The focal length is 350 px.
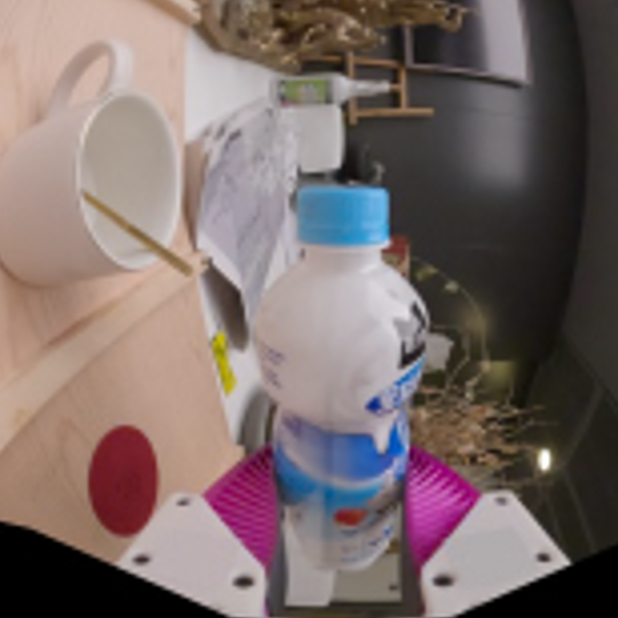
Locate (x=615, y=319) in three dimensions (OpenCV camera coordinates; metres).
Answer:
(2.070, 0.066, 1.689)

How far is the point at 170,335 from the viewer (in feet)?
1.022

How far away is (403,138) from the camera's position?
80.84 inches

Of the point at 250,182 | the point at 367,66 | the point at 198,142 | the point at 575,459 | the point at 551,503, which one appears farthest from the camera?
the point at 551,503

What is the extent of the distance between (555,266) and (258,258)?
8.840ft

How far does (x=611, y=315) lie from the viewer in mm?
1733

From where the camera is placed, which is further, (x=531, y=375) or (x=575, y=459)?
(x=531, y=375)

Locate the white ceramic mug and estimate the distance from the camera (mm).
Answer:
[94, 178], 167 mm

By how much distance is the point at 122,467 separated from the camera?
0.217m

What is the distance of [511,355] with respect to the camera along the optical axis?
2.716 metres

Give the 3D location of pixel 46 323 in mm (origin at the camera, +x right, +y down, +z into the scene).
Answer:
(-154, 8, 159)

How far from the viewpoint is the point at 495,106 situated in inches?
72.19

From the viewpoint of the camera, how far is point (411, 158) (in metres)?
2.110

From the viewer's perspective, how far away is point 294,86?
1.884 feet

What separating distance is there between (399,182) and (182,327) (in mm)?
2180

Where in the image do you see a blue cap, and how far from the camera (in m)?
[343, 218], 0.090 m

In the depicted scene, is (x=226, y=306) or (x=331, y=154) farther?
(x=331, y=154)

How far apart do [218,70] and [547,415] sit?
138.80 inches

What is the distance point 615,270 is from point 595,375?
79.8 centimetres
